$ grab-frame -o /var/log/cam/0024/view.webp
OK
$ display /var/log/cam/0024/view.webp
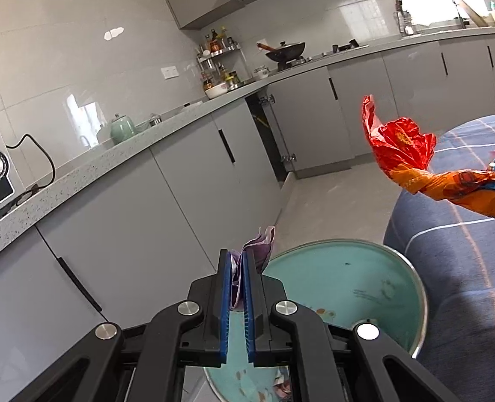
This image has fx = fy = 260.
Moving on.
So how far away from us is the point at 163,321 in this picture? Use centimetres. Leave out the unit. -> 7.1
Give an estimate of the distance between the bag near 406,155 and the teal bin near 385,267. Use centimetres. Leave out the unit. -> 14.4
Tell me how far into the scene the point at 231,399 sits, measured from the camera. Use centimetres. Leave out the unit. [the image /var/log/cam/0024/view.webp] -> 17.8
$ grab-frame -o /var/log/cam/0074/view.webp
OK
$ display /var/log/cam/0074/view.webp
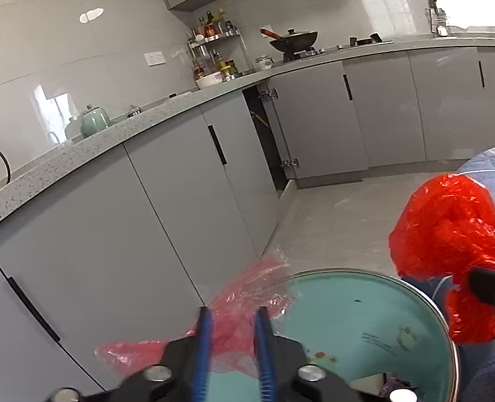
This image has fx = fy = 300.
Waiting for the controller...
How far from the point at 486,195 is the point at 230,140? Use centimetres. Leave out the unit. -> 106.5
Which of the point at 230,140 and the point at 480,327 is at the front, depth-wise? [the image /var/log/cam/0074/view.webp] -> point at 480,327
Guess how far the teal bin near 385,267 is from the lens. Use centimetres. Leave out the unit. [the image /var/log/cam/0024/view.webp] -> 25.6
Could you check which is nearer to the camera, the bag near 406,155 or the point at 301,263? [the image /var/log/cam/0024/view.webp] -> bag near 406,155
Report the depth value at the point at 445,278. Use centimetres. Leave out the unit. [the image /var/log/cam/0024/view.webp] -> 16.5
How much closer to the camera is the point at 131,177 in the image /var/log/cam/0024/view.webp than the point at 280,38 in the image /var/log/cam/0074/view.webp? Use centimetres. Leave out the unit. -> 99.1
